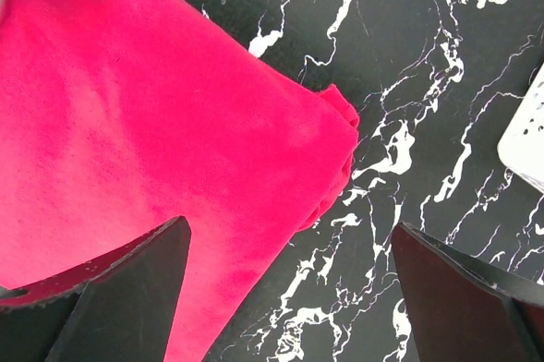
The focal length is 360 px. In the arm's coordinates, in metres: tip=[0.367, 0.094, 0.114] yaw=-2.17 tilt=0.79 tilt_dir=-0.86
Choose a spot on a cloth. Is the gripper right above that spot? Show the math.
Cloth: at (137, 120)
Where the gripper would land: (260, 205)
Error right in the picture ≈ -0.064 m
Error up in the picture ≈ 0.048 m
Picture right, in the arm's axes = (cos(yaw), sin(yaw)) = (cos(-2.17), sin(-2.17)) = (-0.564, -0.826)
Picture up, in the arm's axes = (-sin(yaw), cos(yaw)) = (0.826, -0.564)
Move = error right × picture right + error up × picture up = -0.064 × (-0.564, -0.826) + 0.048 × (0.826, -0.564) = (0.076, 0.026) m
Goal = tip + move = (0.367, 0.094) + (0.076, 0.026) = (0.443, 0.120) m
Distance to move = √(0.076² + 0.026²) = 0.080 m
Lined up (within 0.02 m)? 0.080 ≥ 0.02, so no
